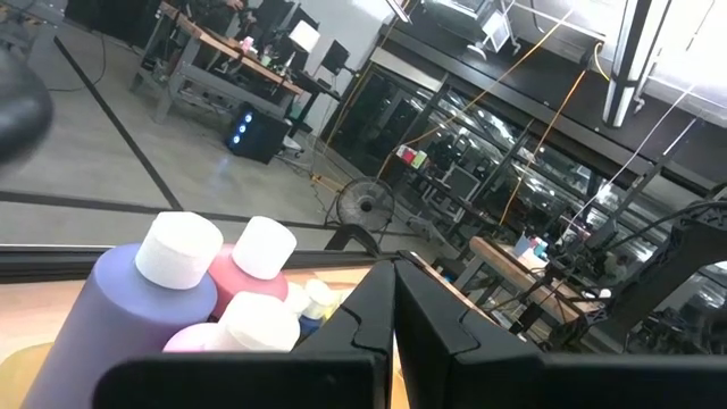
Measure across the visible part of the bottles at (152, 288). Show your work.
Actual size ≈ 9.2 cm
Endpoints: (39, 372), (222, 237)
Size in the image = √((222 - 39)² + (372 - 237)²) = 227 px
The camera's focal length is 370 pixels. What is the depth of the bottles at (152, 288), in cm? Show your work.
Distance from the camera = focal length · actual size / size in the image = 370 · 9.2 / 227 = 15.0 cm
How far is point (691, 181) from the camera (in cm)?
349.2
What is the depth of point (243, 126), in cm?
357.3
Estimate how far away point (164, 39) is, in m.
3.412
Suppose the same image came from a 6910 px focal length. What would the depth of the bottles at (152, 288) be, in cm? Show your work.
Distance from the camera = focal length · actual size / size in the image = 6910 · 9.2 / 227 = 280.1 cm
